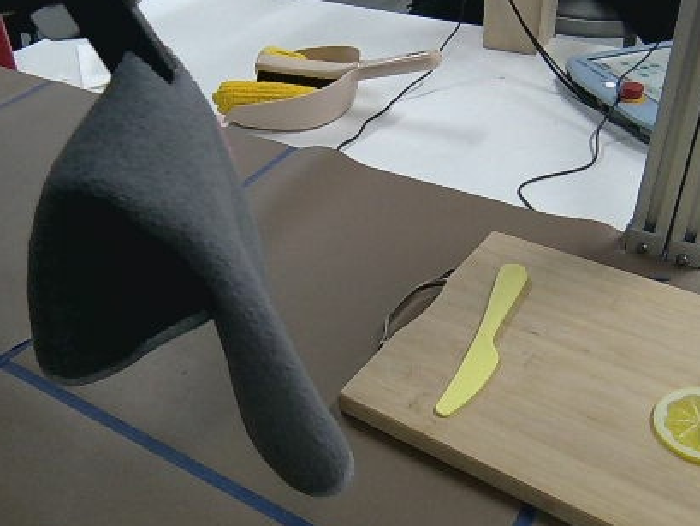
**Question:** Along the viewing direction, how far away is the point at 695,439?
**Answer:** 49.8 cm.

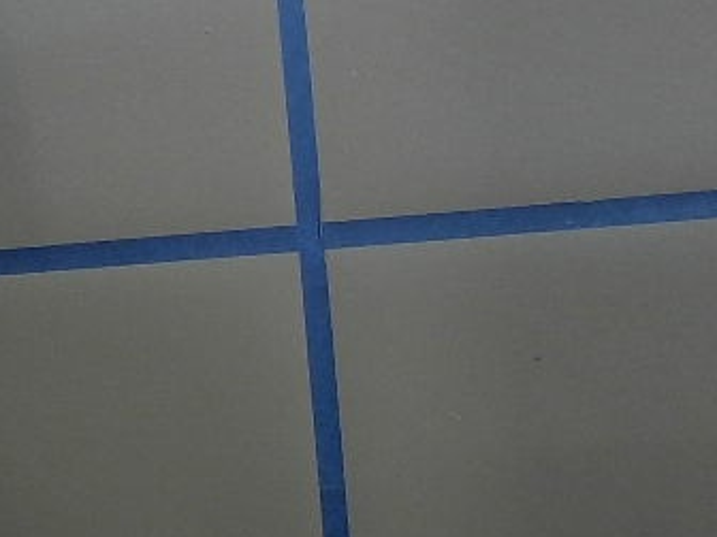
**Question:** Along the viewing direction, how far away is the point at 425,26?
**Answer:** 35.6 cm.

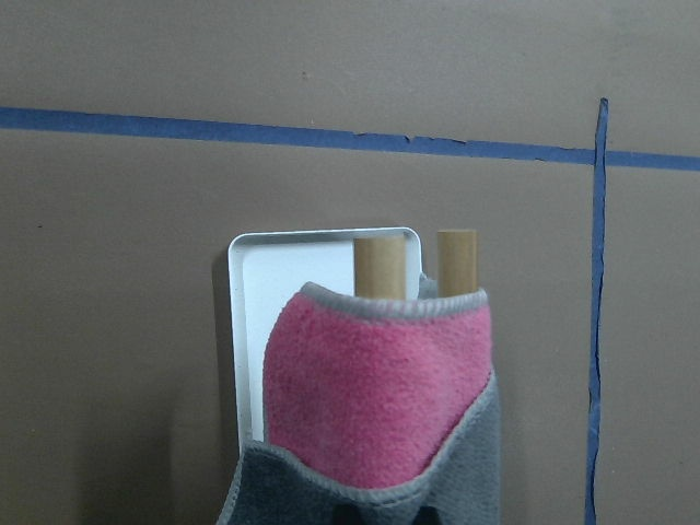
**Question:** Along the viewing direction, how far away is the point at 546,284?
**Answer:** 32.3 cm.

